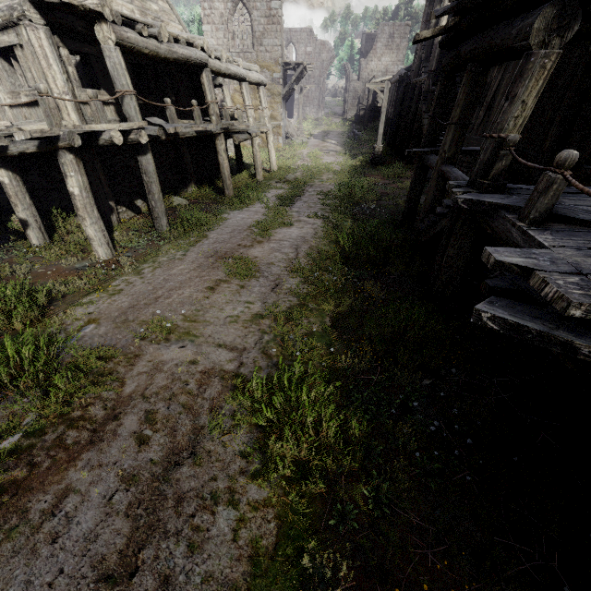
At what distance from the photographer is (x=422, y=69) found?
19500 mm

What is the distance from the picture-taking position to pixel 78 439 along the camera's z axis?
3.13 m

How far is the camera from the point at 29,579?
2.17m

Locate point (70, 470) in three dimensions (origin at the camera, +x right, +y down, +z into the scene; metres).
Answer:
(-2.17, 1.69, 2.85)

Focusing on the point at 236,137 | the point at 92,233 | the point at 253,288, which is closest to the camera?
the point at 253,288

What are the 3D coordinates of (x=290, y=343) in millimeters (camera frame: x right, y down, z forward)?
(-77, 721, 4480)

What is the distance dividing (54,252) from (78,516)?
6.84 meters

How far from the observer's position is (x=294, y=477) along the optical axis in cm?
289

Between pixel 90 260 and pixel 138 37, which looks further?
pixel 138 37

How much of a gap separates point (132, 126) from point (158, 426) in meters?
7.71

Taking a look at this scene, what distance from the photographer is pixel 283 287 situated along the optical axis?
5934 millimetres

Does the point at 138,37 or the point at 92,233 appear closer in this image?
the point at 92,233

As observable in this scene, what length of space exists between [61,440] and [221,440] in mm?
1686

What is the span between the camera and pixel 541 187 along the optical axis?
3.30 m

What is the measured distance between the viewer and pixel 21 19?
24.3 ft

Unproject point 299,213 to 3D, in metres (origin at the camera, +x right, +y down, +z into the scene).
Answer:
(0.15, -2.90, 10.50)

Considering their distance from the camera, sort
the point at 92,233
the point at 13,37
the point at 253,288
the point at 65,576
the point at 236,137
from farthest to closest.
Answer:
1. the point at 236,137
2. the point at 13,37
3. the point at 92,233
4. the point at 253,288
5. the point at 65,576

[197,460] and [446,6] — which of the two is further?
[446,6]

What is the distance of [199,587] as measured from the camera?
7.07ft

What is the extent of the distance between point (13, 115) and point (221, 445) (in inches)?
462

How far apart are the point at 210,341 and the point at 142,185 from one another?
30.5 ft

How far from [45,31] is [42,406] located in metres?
9.62

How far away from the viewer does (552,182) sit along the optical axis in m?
3.21
